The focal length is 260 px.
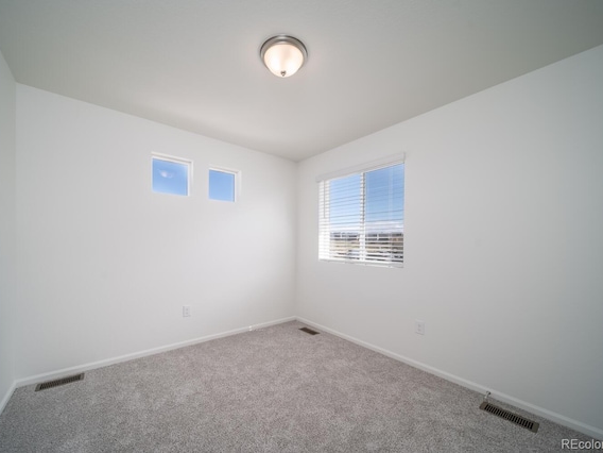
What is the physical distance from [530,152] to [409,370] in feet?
7.09

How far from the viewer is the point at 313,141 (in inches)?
137

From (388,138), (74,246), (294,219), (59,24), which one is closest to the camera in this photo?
(59,24)

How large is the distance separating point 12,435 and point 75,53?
257 centimetres

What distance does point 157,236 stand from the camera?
2859 mm

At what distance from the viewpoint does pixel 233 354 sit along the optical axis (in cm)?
283

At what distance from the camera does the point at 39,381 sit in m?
2.16

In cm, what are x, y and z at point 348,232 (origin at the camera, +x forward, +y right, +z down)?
(349, 61, 8)

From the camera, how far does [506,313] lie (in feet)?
7.13

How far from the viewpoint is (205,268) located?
3.22 m

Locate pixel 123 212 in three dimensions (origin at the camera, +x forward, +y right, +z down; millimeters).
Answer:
(2646, -1860, -149)

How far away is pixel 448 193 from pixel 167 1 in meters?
2.58

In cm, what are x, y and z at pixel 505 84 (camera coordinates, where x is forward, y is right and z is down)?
(221, 165, -115)

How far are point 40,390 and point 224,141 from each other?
3.03 metres

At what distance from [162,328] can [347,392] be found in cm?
205

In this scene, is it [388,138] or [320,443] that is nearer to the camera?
[320,443]

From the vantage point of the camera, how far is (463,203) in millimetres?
2450

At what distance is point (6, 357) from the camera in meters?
1.92

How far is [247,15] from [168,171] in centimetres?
206

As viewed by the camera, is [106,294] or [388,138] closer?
[106,294]

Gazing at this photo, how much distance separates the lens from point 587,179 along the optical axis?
6.16 ft

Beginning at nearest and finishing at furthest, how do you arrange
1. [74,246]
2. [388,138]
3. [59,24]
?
[59,24] → [74,246] → [388,138]

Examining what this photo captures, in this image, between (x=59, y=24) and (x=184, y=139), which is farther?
(x=184, y=139)
